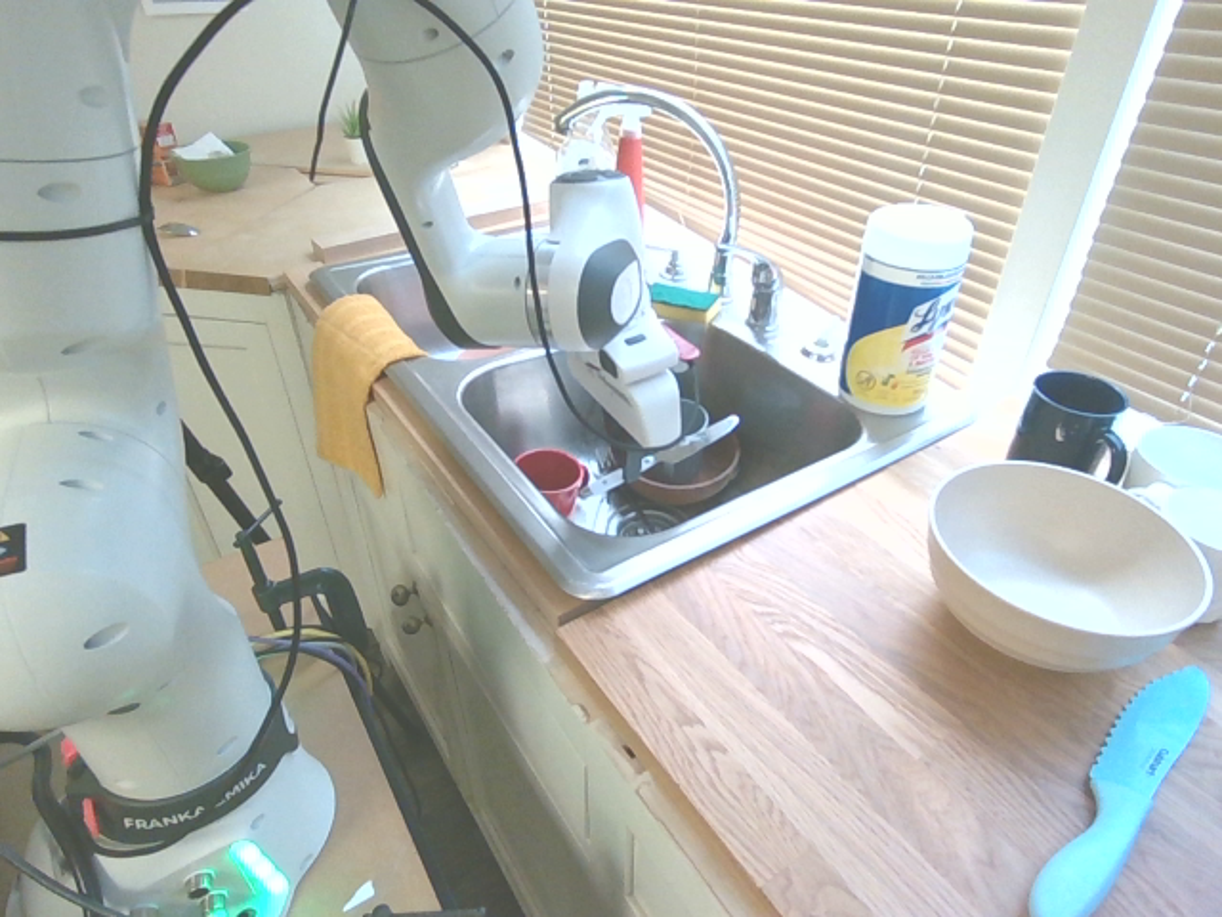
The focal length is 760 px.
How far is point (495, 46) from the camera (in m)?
0.435
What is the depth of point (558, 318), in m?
0.616
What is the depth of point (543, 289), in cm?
61.4
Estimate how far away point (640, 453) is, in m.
0.851
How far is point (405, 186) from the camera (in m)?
0.552
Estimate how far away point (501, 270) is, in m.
0.630
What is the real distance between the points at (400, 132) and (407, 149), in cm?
1.6
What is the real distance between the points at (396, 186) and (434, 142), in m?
0.084
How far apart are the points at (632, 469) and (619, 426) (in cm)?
6.1
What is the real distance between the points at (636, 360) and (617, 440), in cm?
16.2
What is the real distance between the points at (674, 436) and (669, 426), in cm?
1.4
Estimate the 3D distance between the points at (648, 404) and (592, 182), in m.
0.203
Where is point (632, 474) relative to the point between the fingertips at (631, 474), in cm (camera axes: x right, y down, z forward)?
0.2, 0.0, -1.5
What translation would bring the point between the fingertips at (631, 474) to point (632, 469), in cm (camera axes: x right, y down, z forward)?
0.2, -0.7, -2.2
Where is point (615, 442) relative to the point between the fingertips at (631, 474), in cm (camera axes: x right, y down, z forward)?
-1.8, -3.7, -2.8
